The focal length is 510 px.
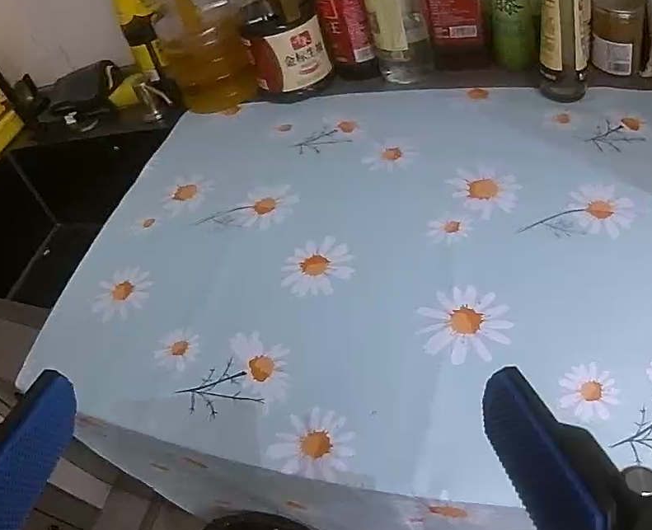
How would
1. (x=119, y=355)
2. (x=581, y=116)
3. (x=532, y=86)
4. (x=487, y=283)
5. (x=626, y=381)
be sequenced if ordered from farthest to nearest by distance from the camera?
(x=532, y=86), (x=581, y=116), (x=119, y=355), (x=487, y=283), (x=626, y=381)

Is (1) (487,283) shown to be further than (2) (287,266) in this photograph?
No

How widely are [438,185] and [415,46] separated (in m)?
0.193

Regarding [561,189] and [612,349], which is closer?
[612,349]

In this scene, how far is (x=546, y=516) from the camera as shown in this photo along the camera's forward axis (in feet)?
0.274

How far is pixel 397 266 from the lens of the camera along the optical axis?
0.391 meters

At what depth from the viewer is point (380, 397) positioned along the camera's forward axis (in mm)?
323

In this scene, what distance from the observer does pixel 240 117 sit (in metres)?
0.596

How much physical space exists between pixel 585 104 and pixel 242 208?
1.219 ft

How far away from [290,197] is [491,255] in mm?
197

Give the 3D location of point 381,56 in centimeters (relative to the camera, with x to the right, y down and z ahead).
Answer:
(6.7, -23.6, 54.1)

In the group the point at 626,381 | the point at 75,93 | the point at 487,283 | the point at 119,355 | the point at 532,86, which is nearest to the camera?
the point at 626,381

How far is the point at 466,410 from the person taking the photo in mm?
302

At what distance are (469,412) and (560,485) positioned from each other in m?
0.231

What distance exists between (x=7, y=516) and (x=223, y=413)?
272 millimetres

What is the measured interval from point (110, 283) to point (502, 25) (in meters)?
0.497

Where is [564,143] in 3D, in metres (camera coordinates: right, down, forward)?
(0.227, -0.110, 0.432)

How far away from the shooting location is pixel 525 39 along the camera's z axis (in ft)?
1.634

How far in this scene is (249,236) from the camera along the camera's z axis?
0.454 m

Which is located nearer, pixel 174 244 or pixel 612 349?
pixel 612 349

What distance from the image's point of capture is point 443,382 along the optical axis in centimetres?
31.9

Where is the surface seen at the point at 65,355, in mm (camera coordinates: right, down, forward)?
(-232, 85, 408)

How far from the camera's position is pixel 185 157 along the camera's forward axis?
0.570 m
